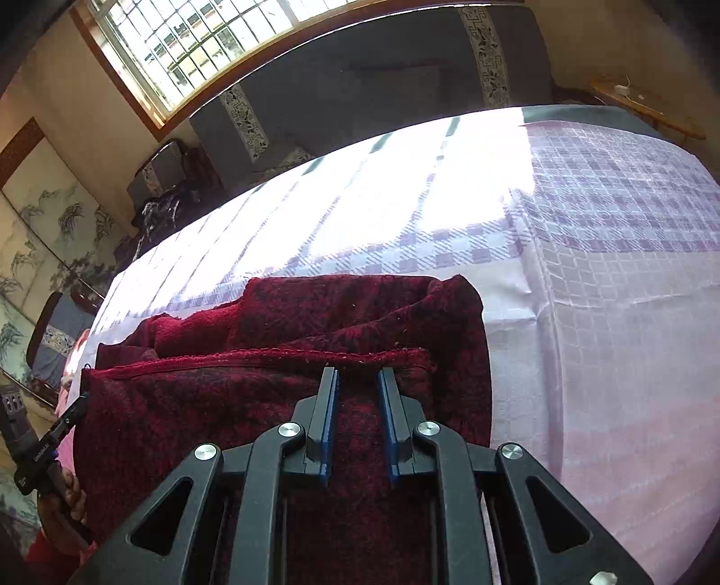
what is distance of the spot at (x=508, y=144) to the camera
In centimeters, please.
23.2cm
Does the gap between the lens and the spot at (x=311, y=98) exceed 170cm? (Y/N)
N
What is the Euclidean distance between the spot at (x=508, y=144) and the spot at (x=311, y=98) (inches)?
37.1in
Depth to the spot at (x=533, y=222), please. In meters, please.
0.166m
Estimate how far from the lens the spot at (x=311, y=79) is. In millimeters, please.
784mm
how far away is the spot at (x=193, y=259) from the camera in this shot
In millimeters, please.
358mm
